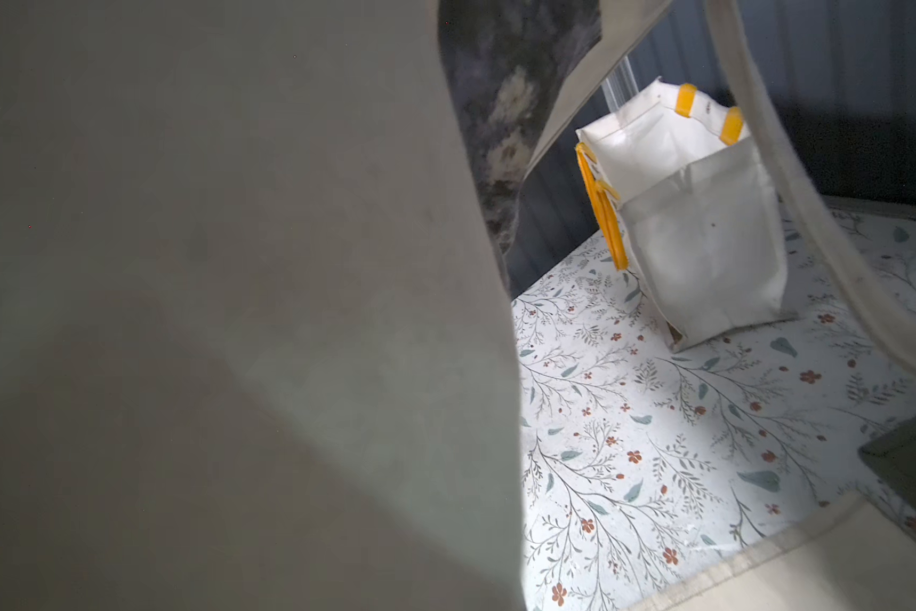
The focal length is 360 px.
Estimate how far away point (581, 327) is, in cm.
65.8
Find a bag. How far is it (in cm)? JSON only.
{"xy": [667, 150], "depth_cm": 61.7}
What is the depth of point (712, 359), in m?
0.469
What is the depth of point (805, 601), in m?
0.288
